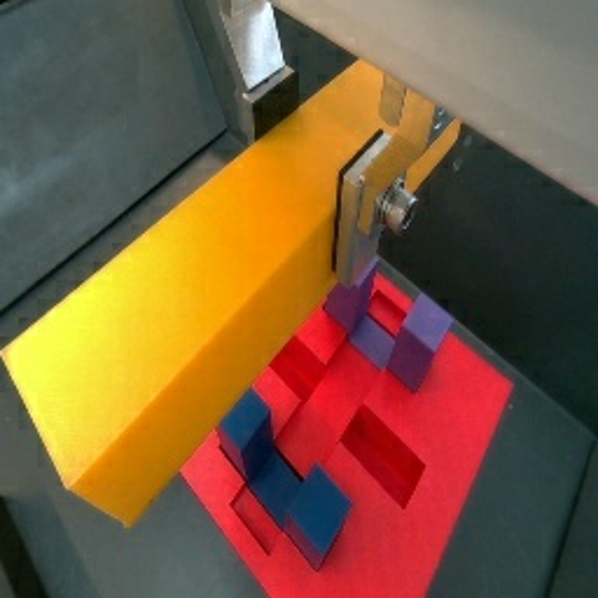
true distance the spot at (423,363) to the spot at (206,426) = 21.7 cm
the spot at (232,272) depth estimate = 10.2 cm
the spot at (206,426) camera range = 11.1 cm
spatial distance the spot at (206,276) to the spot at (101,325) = 2.8 cm
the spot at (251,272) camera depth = 10.2 cm
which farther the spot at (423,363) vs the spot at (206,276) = The spot at (423,363)
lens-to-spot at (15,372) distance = 8.7 cm
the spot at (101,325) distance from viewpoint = 9.3 cm
